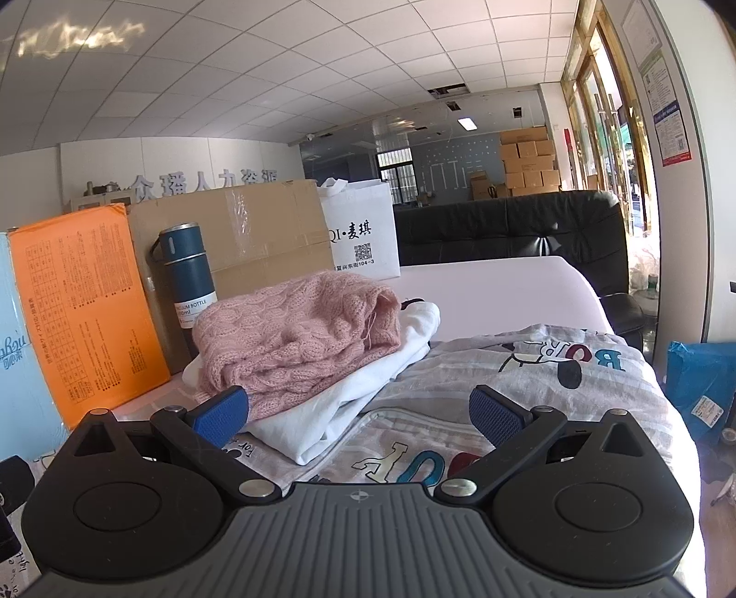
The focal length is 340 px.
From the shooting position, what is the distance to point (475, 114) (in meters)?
4.784

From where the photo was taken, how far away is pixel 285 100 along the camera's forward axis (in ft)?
12.128

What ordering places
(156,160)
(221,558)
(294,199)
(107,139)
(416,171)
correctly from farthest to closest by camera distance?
(416,171), (156,160), (107,139), (294,199), (221,558)

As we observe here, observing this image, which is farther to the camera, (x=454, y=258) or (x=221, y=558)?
(x=454, y=258)

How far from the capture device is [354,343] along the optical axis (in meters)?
0.308

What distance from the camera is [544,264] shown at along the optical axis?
750mm

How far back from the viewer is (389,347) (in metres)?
0.321

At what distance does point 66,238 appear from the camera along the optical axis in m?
0.335

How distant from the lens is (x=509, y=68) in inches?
127.99

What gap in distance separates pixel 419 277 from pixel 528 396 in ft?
2.088

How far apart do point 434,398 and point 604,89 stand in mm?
3650

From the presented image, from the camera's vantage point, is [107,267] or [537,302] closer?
[107,267]

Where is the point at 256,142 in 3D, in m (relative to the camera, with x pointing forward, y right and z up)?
(5.029, -1.632, 2.679)

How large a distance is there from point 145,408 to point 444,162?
6163 mm

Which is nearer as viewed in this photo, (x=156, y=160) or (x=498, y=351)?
(x=498, y=351)

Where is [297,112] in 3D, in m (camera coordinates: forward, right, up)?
(4.173, -0.804, 2.685)

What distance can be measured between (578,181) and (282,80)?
3869 mm

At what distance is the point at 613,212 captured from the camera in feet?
4.193

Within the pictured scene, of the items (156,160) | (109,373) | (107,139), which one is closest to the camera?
(109,373)

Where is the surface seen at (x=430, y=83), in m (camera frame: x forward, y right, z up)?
(3.775, 0.977, 2.936)

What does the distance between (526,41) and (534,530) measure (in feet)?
13.548

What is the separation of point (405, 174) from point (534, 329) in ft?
19.709

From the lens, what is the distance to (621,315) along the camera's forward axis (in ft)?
3.105
